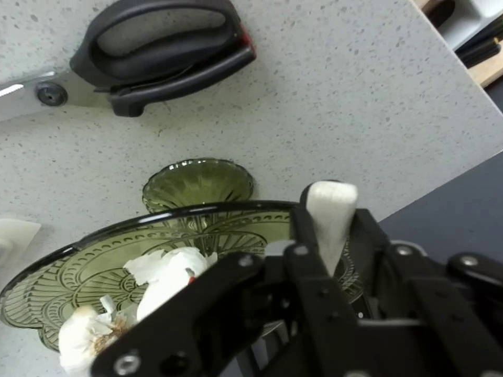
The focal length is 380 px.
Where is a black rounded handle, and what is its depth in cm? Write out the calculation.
Location: (183, 48)
Edges: (77, 50), (239, 22)
Size in pixels = √((239 - 77)² + (50 - 22)²) = 164 px
Actual size ≈ 10.0 cm
Depth = focal length × actual size / size in pixels = 380 × 10.0 / 164 = 23.2 cm
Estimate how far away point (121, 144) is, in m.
0.323
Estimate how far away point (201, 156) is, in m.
0.355
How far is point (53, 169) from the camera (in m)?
0.331
